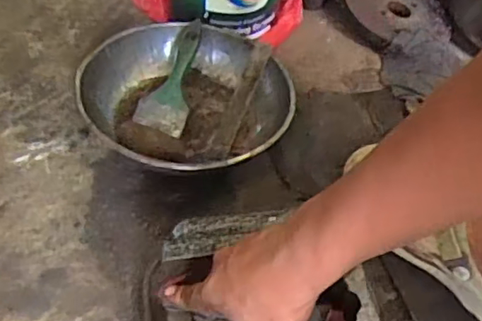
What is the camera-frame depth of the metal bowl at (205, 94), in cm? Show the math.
Opposite edges: (76, 98), (296, 98)
True size across the line of sight ~ 26.7 cm
Size in pixels = 296 - 76 = 220 px
Focal length ~ 570 px
Distance = focal length * true size / size in pixels = 570 * 26.7 / 220 = 69.2 cm
